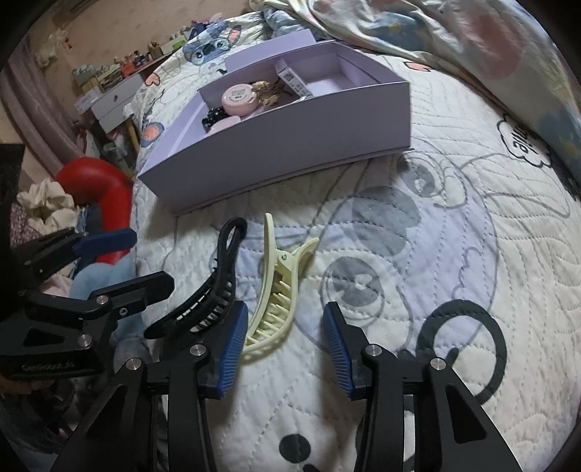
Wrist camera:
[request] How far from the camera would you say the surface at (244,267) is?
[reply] 15.0 centimetres
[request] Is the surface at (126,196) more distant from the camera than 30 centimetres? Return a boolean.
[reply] true
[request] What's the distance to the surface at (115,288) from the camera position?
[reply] 9.2 centimetres
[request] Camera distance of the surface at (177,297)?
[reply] 14.7 centimetres
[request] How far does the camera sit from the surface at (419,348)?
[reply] 9.7 centimetres
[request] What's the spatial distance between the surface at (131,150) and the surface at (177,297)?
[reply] 167.8 centimetres
